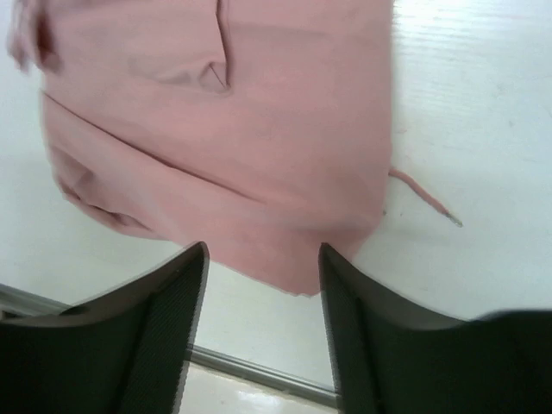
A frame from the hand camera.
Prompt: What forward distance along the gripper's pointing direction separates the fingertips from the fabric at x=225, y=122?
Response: 15 cm ahead.

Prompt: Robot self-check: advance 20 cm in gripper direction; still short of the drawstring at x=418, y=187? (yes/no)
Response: no

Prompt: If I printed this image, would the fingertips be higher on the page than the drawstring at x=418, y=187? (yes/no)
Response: No.

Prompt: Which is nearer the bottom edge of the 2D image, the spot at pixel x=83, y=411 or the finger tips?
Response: The spot at pixel x=83, y=411 is nearer the bottom of the 2D image than the finger tips.

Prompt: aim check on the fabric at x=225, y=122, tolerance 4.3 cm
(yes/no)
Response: no

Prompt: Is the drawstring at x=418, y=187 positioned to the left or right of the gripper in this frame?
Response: The drawstring at x=418, y=187? right.

